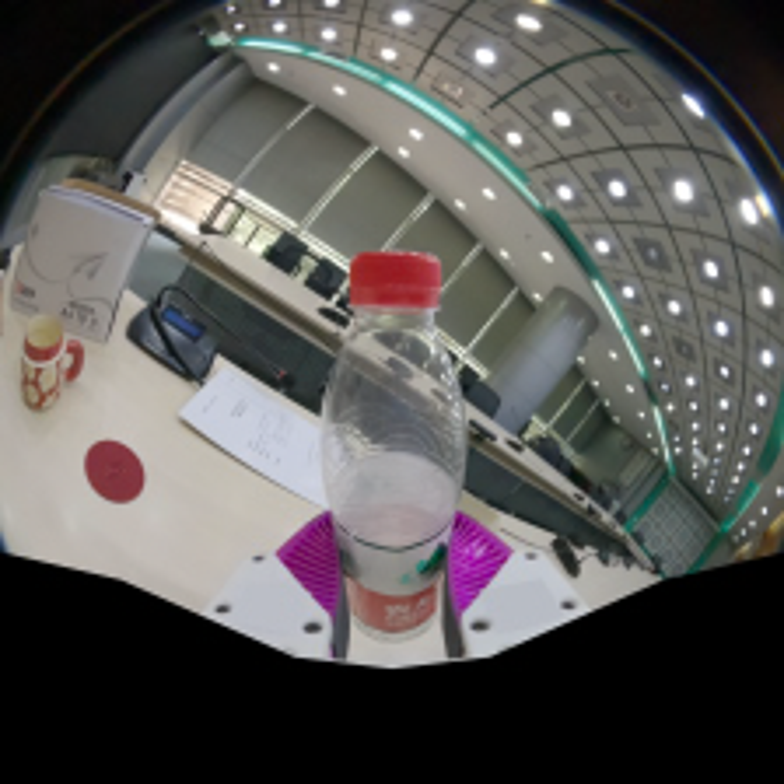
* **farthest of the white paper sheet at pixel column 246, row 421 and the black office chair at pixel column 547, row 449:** the black office chair
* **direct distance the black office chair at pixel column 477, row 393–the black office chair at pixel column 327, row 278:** 2.679 m
